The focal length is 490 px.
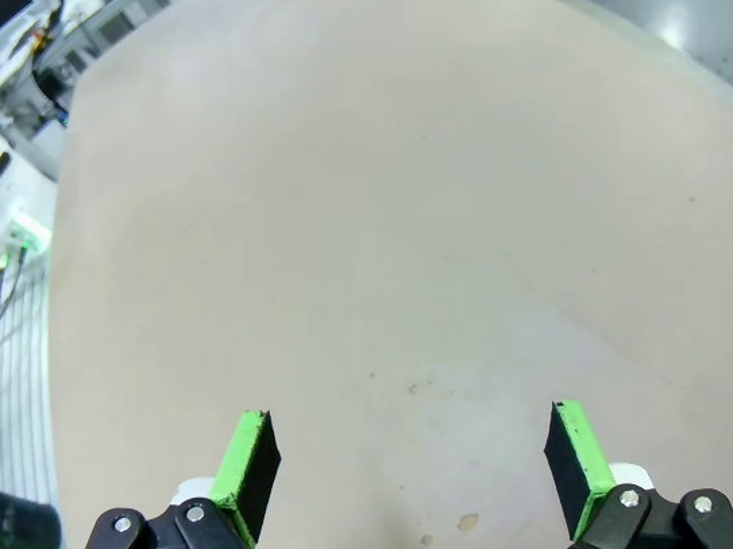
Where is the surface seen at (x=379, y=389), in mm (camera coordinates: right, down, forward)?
(7, 65, 273)

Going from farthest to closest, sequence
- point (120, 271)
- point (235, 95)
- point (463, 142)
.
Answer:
1. point (235, 95)
2. point (120, 271)
3. point (463, 142)

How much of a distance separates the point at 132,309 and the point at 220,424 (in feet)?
0.495

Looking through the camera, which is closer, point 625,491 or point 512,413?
point 625,491

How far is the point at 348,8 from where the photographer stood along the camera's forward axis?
526mm

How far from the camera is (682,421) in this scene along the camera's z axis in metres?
0.205

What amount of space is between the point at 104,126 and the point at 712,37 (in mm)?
2134

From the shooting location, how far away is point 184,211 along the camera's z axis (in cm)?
42.5

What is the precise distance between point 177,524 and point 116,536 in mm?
13

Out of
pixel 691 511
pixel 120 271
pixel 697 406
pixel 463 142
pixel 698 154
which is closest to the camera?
pixel 691 511

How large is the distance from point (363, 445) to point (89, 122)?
0.658 meters

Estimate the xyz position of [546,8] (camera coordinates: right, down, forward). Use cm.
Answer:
(17.2, -26.1, 40.9)

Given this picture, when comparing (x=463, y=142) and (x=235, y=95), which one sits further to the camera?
(x=235, y=95)

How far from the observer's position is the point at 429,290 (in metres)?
0.295

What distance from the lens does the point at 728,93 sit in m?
1.329

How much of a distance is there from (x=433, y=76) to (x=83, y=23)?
201.2cm

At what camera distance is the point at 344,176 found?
37.2 cm

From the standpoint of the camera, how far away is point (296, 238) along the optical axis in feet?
1.171

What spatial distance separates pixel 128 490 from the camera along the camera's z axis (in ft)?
0.966

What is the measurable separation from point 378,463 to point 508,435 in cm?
7.1

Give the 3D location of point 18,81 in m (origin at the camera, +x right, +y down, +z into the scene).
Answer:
(-1.643, -0.922, 1.775)

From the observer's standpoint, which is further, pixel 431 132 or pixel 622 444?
pixel 431 132

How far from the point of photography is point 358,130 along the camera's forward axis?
1.301ft
